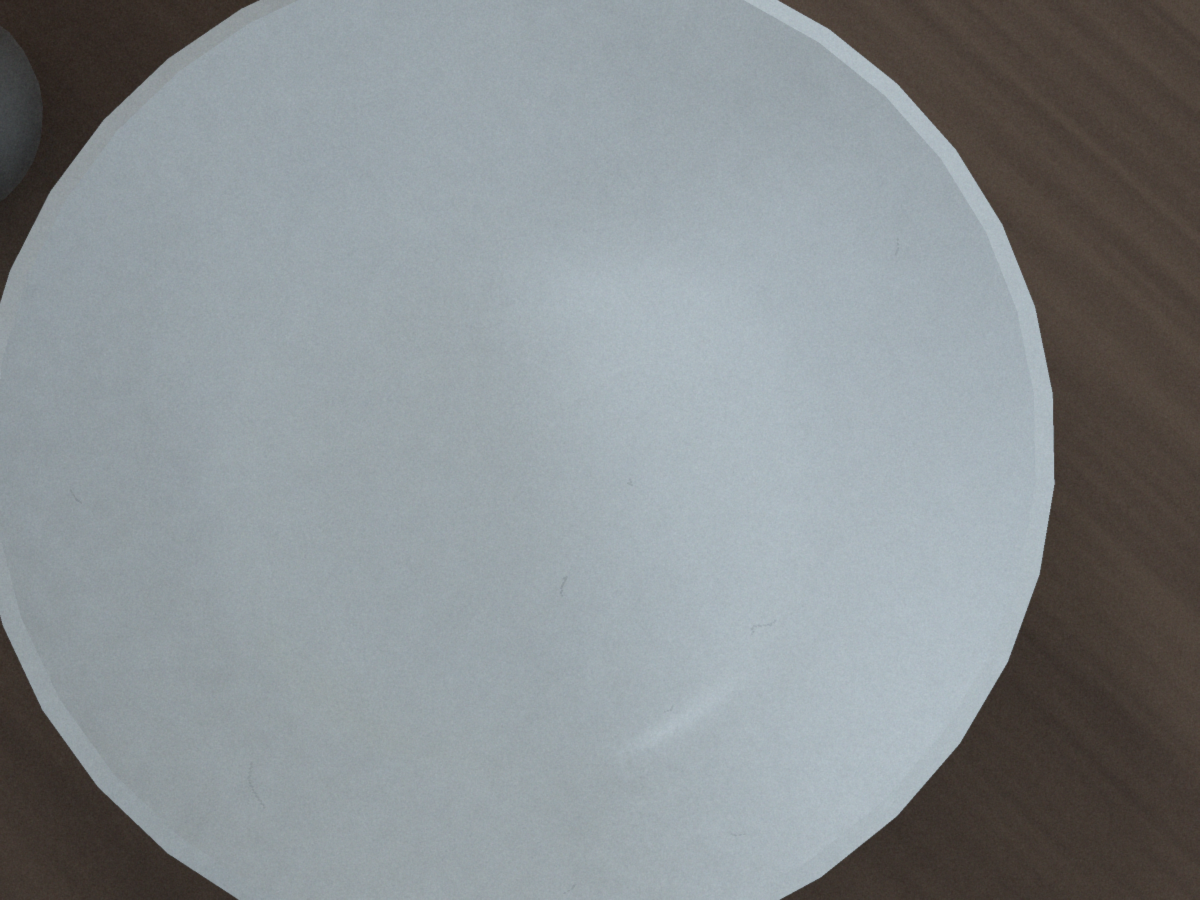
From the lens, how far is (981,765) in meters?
0.405

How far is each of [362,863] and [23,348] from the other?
99 mm

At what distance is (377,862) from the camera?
1.239ft

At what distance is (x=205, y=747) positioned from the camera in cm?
38.4

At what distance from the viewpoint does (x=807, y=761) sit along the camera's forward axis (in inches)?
15.11

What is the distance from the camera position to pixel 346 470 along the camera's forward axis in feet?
1.361

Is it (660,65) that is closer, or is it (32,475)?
(32,475)

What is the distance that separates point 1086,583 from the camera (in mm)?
414

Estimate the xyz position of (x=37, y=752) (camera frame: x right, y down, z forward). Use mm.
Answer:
(-95, 51, 405)

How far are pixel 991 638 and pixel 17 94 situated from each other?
0.187 metres

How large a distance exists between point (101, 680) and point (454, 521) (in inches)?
2.67

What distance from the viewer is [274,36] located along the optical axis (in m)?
0.404

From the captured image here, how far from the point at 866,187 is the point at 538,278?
61 millimetres

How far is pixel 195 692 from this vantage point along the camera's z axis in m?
0.390

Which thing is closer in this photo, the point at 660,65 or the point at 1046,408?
the point at 1046,408

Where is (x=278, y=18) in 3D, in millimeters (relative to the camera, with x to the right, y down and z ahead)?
(-54, -72, 403)

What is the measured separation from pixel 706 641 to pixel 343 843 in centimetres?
7.1

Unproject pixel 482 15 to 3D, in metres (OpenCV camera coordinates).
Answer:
(-0.020, -0.075, 0.413)

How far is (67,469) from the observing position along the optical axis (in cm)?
39.3
